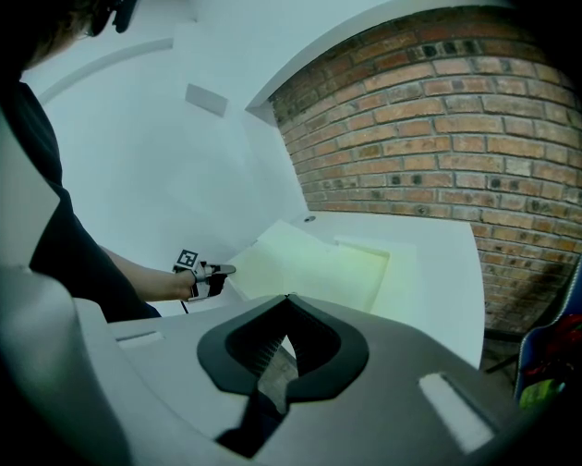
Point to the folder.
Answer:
[308,264]

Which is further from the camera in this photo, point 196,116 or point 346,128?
point 196,116

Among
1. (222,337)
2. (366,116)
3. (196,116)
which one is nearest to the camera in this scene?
(222,337)

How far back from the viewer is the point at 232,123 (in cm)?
57.4

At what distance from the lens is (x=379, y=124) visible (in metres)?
0.358

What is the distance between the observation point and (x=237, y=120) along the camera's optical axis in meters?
0.544

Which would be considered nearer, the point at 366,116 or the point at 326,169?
the point at 366,116

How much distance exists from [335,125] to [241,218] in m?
0.632

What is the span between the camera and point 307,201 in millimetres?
829

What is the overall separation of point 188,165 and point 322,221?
72.4 cm

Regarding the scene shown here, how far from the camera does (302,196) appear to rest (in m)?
0.832

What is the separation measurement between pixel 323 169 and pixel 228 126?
1.831ft

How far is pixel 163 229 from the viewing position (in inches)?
20.89

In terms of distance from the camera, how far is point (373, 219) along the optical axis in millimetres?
543

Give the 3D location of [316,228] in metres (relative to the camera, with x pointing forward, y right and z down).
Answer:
(0.659, 0.121, -0.020)

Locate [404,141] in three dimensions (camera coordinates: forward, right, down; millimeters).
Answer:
(335, 376, -301)

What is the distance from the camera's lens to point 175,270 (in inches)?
13.26

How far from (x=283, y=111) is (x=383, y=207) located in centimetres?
66.5
